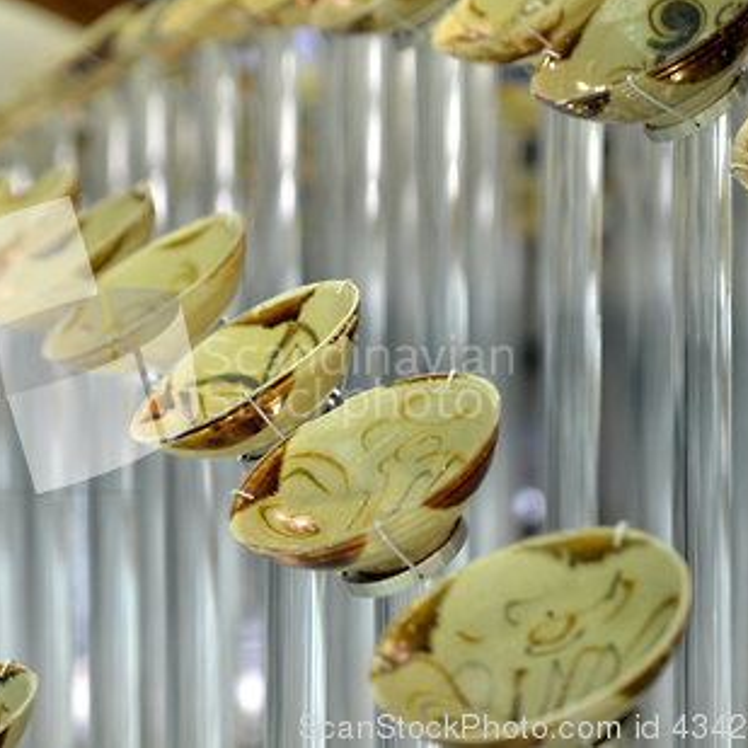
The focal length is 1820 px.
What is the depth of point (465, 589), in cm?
88.7
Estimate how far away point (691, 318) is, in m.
1.103
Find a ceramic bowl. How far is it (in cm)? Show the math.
Pixel: (371, 478)
Endpoints: (245, 545), (499, 410)
Apparent size = √((499 − 245)² + (545 − 410)²) = 288 px
Actual size ≈ 15.4 cm
Distance = focal length × actual size / apparent size = 1820 × 15.4 / 288 = 97.3 cm
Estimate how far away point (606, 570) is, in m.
0.857
